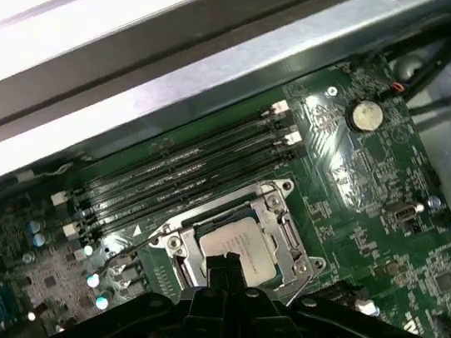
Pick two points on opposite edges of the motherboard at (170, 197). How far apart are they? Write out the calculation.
Physical size ≈ 28.8 cm
Edge pixels: (12, 197), (443, 197)
Size in the image = 443 - 12 = 431 px
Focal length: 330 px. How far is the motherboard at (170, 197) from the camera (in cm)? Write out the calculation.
Distance = focal length * physical size / size in the image = 330 * 28.8 / 431 = 22.1 cm
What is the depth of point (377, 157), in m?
0.219
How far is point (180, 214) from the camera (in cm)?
21.7
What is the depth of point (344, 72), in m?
0.221
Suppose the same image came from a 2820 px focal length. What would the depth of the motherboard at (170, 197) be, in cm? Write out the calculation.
Distance = focal length * physical size / size in the image = 2820 * 28.8 / 431 = 188.4 cm
